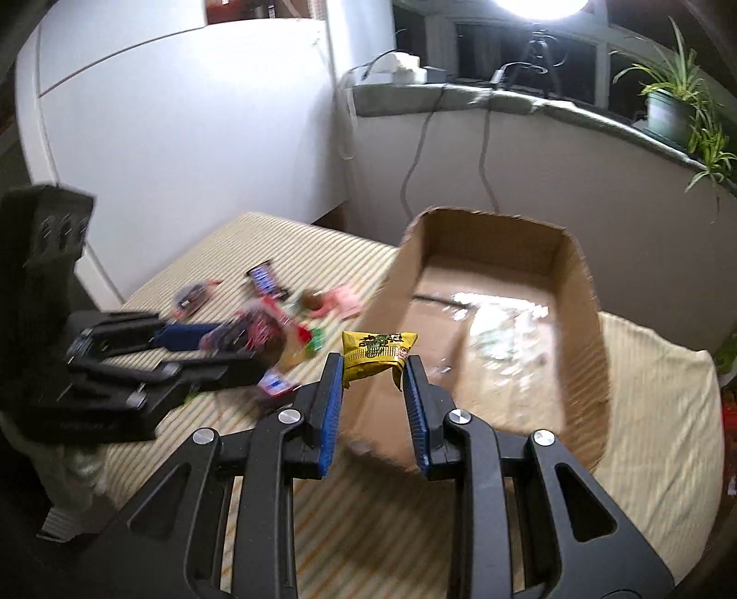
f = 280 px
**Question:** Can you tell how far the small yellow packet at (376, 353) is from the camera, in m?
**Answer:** Its depth is about 0.113m.

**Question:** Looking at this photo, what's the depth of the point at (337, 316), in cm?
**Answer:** Roughly 28.1cm from the viewpoint.

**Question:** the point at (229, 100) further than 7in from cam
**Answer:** yes

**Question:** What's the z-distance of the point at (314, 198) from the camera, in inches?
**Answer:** The camera is 26.5in from the point at (314, 198).

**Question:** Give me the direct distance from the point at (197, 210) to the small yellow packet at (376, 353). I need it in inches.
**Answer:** That's roughly 19.0in.

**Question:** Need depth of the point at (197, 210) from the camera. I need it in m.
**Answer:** It's roughly 0.433m from the lens.

